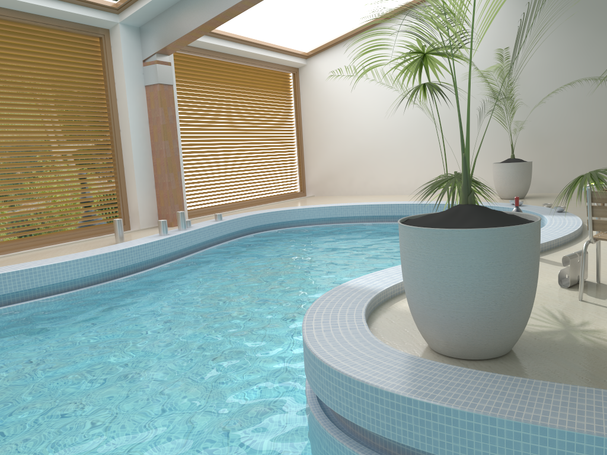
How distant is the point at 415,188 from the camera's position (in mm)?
11254

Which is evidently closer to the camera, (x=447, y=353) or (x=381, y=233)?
(x=447, y=353)

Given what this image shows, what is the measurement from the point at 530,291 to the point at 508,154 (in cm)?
854

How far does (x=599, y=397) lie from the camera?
1879 mm

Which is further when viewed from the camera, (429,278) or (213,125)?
(213,125)

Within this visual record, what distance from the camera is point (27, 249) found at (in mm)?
6767

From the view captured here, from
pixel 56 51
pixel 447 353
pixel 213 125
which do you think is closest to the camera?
pixel 447 353

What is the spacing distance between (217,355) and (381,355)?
141 centimetres

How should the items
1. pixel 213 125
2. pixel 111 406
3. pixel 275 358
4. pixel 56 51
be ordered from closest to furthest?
pixel 111 406 → pixel 275 358 → pixel 56 51 → pixel 213 125

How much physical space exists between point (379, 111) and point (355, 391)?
989 cm

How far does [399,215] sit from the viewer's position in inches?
354

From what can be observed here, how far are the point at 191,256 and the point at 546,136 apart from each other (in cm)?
695

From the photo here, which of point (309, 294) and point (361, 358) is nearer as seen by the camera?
point (361, 358)

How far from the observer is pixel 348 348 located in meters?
2.50

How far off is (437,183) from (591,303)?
1.20 meters

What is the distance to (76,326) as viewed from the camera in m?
4.25

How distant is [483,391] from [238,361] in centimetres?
173

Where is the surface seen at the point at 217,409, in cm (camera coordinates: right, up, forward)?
(-44, -93, 268)

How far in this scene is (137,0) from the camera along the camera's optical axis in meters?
7.39

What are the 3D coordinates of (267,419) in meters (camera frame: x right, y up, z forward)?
(-0.18, -0.93, 2.55)

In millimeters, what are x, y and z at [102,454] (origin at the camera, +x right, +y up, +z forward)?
(-889, -1005, 2330)

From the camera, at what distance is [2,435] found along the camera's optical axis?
255cm

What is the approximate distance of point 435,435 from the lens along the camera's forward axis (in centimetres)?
193
